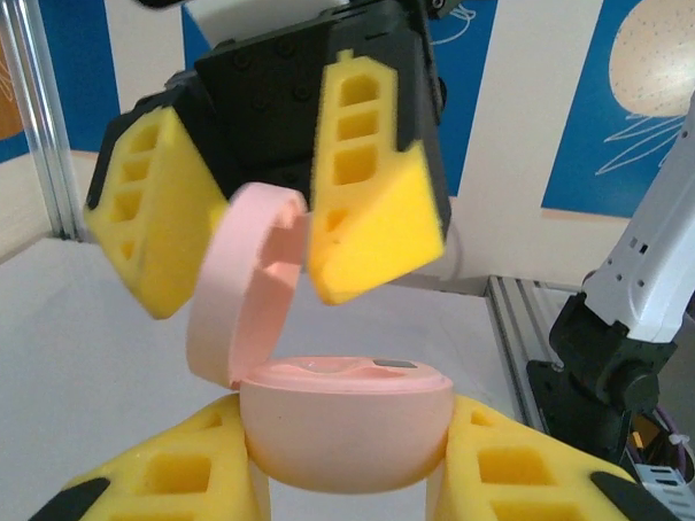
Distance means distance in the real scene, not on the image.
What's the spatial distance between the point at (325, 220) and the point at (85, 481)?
2.5 in
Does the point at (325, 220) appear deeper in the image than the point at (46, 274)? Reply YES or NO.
NO
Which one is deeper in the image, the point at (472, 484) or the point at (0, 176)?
The point at (0, 176)
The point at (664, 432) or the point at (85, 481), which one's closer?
The point at (85, 481)
